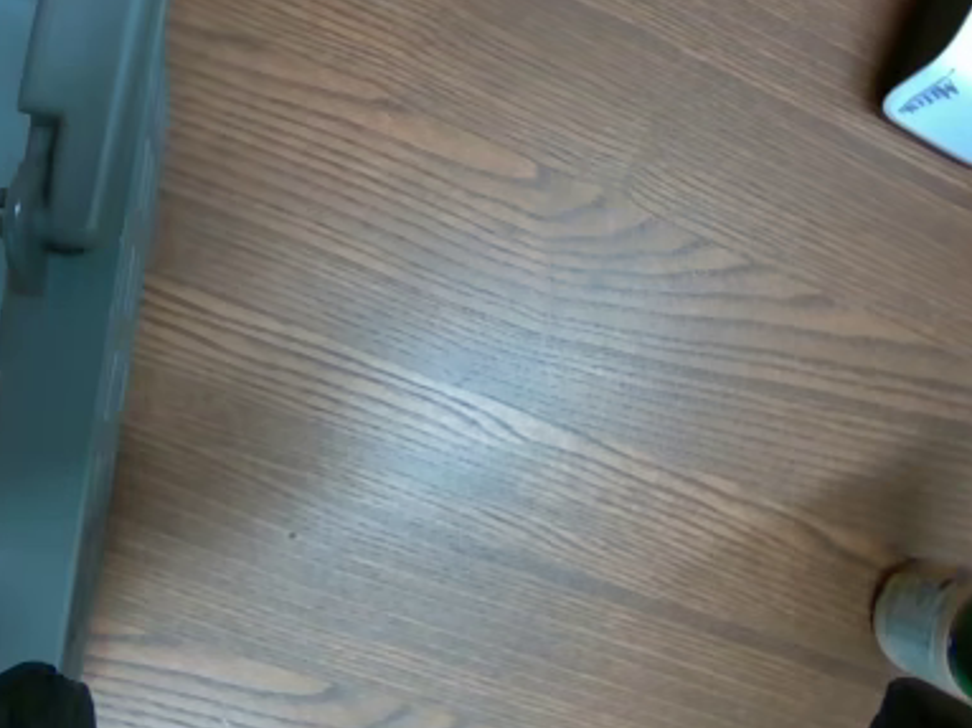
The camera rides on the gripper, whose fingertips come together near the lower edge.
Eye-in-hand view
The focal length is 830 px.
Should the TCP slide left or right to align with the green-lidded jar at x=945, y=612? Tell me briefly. My answer: right.
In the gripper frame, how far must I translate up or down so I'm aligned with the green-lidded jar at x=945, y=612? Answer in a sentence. Move the gripper 20.3 cm down.
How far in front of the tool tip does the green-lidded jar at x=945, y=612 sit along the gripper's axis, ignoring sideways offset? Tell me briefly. 26.8 cm.
